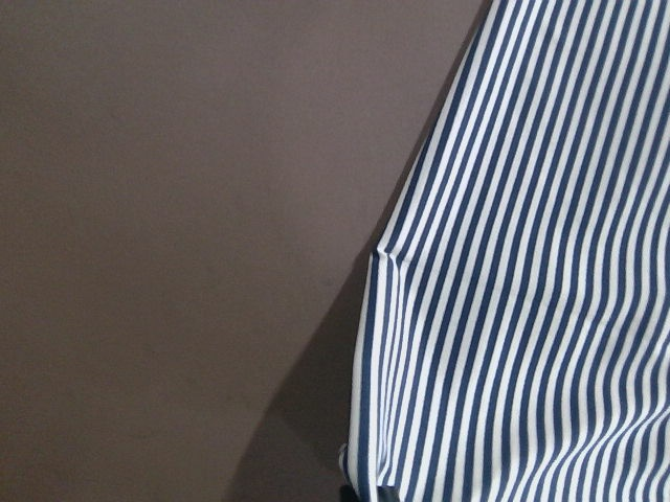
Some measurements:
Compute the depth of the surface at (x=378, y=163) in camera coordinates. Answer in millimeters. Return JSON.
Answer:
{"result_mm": 196}
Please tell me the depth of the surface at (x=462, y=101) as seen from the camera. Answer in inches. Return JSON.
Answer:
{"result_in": 7.9}
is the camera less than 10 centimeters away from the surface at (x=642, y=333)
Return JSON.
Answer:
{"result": false}
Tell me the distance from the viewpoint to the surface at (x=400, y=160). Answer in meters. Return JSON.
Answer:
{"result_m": 0.196}
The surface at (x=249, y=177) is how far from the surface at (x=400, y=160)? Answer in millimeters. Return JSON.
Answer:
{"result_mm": 61}
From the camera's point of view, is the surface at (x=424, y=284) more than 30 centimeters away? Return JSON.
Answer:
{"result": false}
